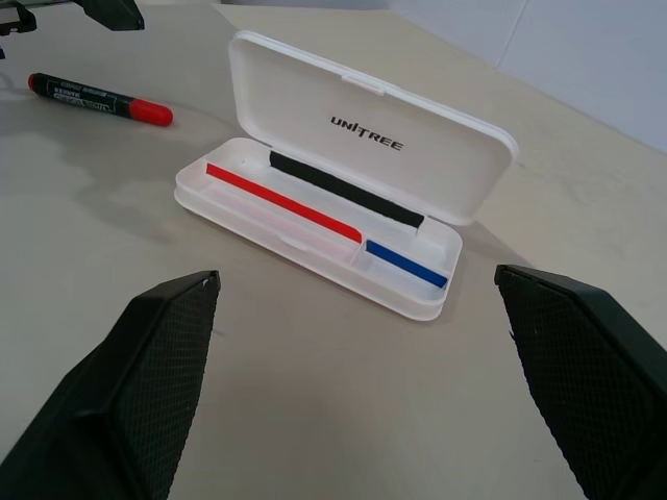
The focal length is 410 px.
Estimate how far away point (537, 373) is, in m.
0.082
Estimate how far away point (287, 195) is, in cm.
30.0
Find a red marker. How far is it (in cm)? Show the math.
Position in the image: (99, 97)
Endpoints: (28, 82), (172, 119)
Apparent size = √((172 - 28)² + (119 - 82)²) = 149 px
Real size ≈ 12.5 cm
Distance = focal length × real size / apparent size = 410 × 12.5 / 149 = 34.4 cm
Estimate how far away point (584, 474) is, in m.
0.067
